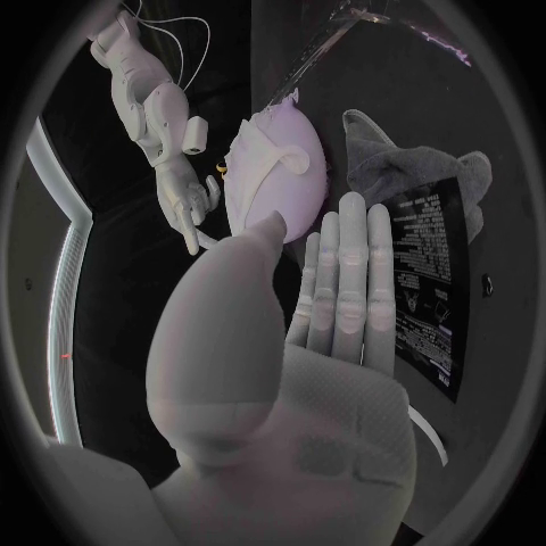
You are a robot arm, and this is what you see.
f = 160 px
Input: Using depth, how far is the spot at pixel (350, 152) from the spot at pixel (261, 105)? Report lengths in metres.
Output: 0.501 metres.
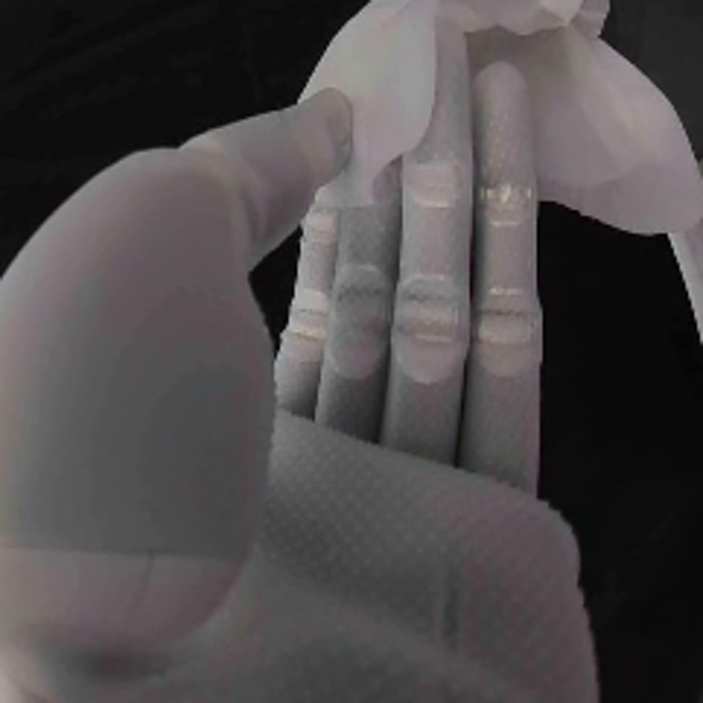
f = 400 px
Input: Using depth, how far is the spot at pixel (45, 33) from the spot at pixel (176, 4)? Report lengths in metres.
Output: 0.342 metres.
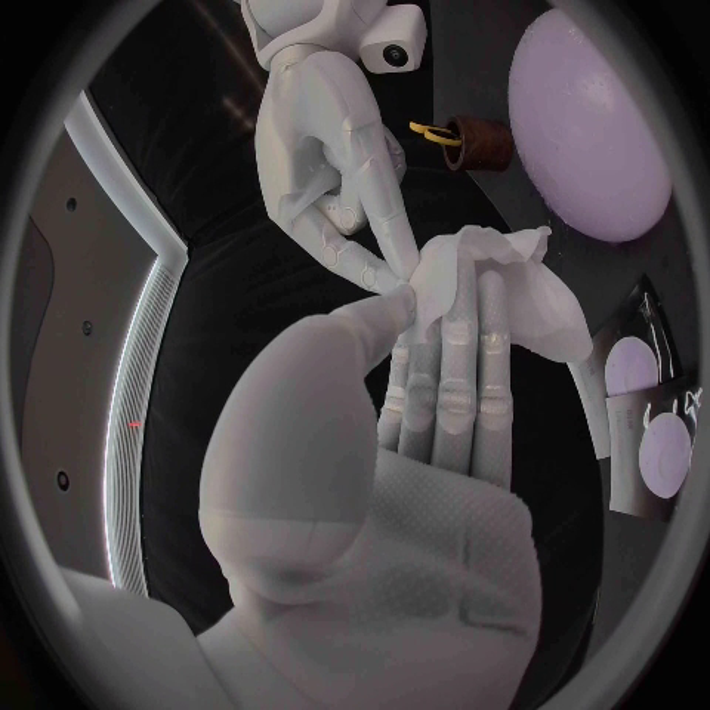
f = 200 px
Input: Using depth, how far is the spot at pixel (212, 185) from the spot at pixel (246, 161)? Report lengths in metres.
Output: 0.268 metres.
